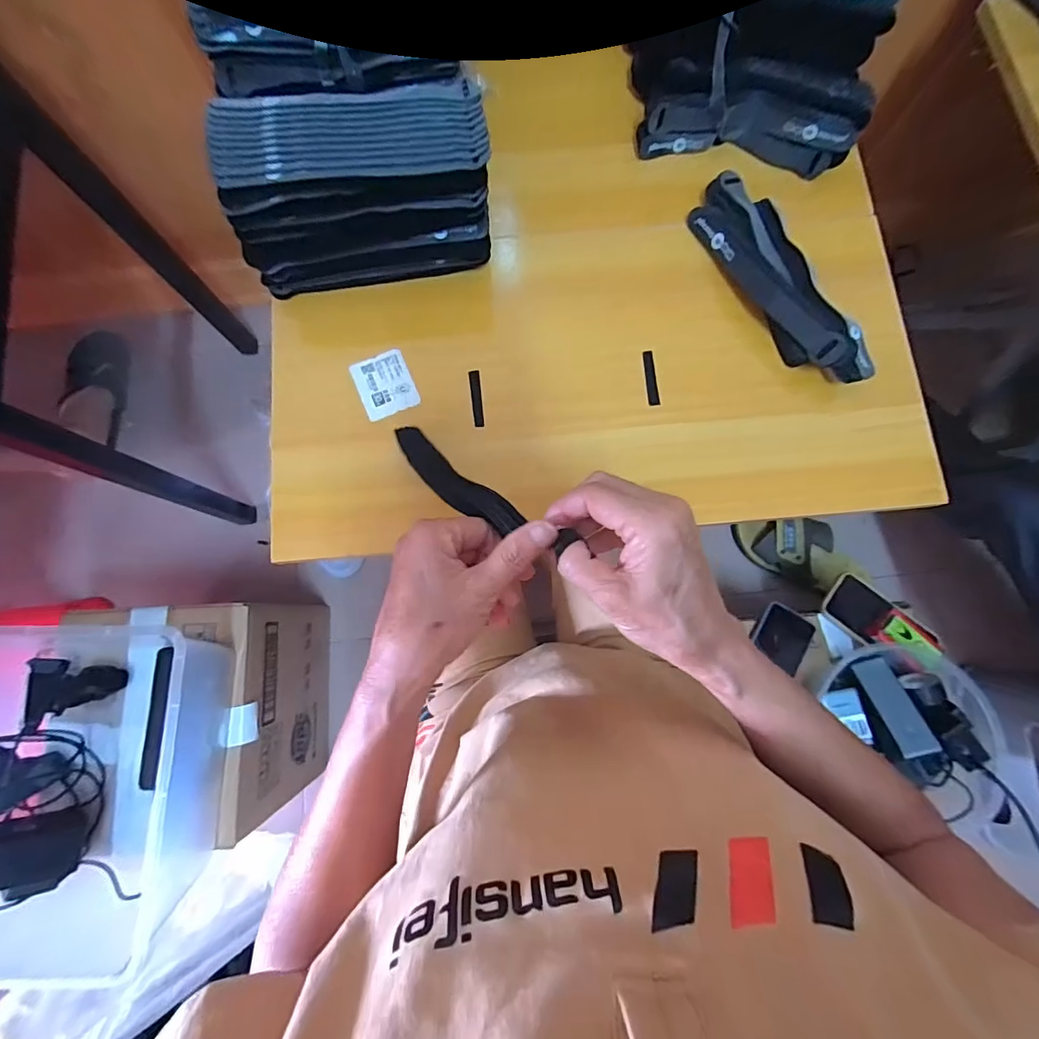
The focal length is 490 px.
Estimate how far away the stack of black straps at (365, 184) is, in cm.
41.5
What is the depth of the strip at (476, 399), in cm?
44.5
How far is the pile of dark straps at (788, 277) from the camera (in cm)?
45.3
